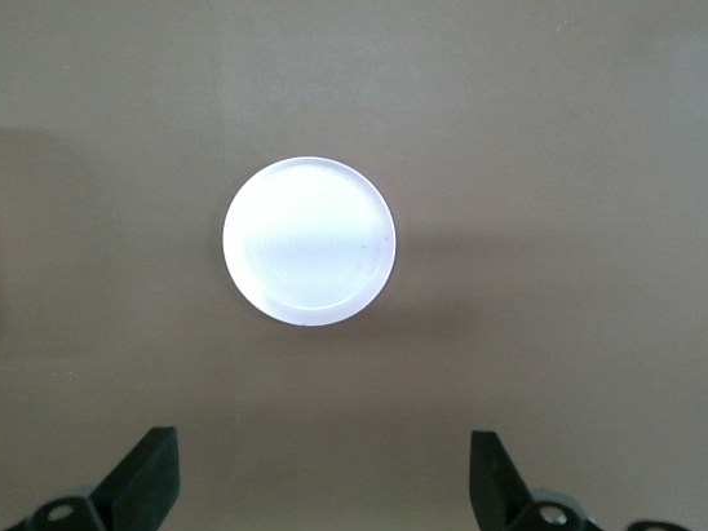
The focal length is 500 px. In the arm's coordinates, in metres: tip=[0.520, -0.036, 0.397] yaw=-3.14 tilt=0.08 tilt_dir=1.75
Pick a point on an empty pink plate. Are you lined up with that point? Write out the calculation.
Empty pink plate: pixel (309, 243)
Going straight down, the gripper lands at: (343, 245)
Error right in the image ≈ -0.038 m
Error up in the image ≈ 0.002 m
Image right, in the arm's axes = (cos(yaw), sin(yaw)) = (cos(-3.14), sin(-3.14)) = (-1.000, -0.002)
Image up, in the arm's axes = (-sin(yaw), cos(yaw)) = (0.002, -1.000)
Move = error right * image right + error up * image up = -0.038 * (-1.000, -0.002) + 0.002 * (0.002, -1.000) = (0.038, -0.002) m
Target = tip + move = (0.520, -0.036) + (0.038, -0.002) = (0.558, -0.038) m
Distance to move = sqrt(0.038^2 + (-0.002)^2) = 0.038 m
Lined up (within 0.02 m)? 0.038 >= 0.02, so no
